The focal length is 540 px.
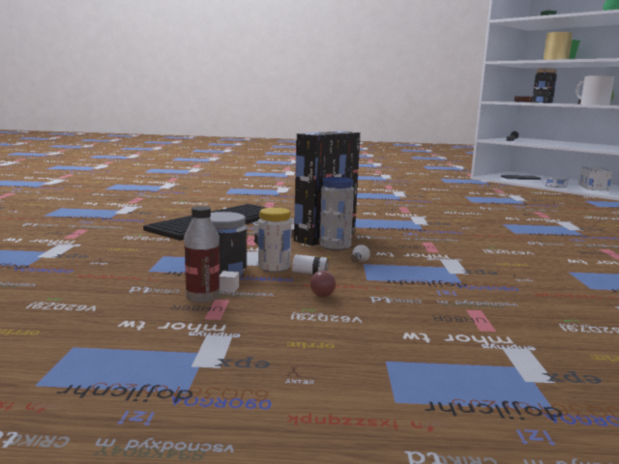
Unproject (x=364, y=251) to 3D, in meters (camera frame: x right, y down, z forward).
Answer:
(0.106, 0.039, 1.056)

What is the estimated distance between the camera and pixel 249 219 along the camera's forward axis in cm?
135.4

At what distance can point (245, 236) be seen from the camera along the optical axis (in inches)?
38.57

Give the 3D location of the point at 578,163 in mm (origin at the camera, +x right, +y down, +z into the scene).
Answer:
(1105, -280, 2225)

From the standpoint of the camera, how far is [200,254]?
825 mm

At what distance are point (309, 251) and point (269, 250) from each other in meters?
0.172

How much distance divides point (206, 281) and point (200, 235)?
0.075 meters

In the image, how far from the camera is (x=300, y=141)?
3.765ft

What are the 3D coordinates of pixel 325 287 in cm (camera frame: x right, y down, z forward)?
(2.5, 8.9, 86.2)

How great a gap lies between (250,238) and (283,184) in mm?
767

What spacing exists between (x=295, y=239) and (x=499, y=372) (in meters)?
0.626

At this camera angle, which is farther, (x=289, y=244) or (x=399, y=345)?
(x=289, y=244)

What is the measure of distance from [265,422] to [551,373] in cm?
36.1

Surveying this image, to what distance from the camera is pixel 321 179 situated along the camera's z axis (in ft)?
3.801

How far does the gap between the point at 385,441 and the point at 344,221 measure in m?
0.650

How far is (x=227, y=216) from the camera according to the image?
0.988m

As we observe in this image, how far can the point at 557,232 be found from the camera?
1373mm

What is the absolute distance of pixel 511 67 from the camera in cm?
226.4

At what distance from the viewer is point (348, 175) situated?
1.238 metres

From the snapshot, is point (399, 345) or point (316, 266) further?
point (316, 266)
